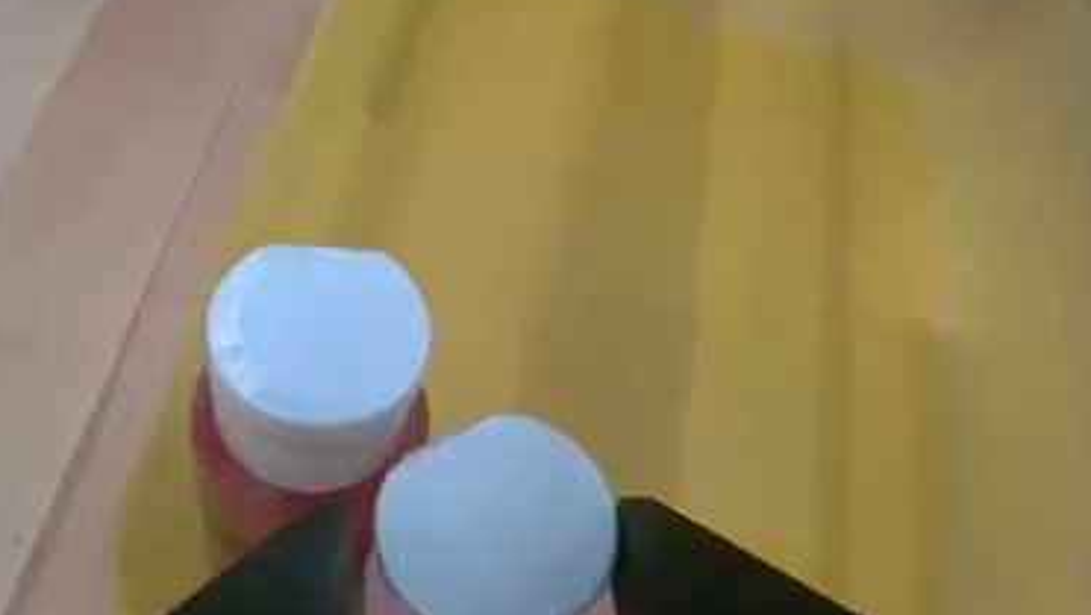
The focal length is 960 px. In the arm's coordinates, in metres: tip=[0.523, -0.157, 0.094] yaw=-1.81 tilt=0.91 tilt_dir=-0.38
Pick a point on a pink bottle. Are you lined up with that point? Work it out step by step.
Pink bottle: pixel (489, 572)
Spot straight below the gripper: (502, 528)
Offset right in the picture: about -0.003 m
Offset up in the picture: about -0.008 m
Picture right, in the arm's axes = (cos(yaw), sin(yaw)) = (cos(-1.81), sin(-1.81)) = (-0.237, -0.972)
Picture up, in the arm's axes = (-sin(yaw), cos(yaw)) = (0.972, -0.237)
Move = offset right * picture right + offset up * picture up = -0.003 * (-0.237, -0.972) + (-0.008) * (0.972, -0.237) = (-0.007, 0.005) m
New position = tip + move = (0.523, -0.157) + (-0.007, 0.005) = (0.516, -0.152) m
Distance to move = sqrt((-0.007)^2 + 0.005^2) = 0.009 m
Lined up (within 0.02 m)? 0.009 < 0.02, so yes
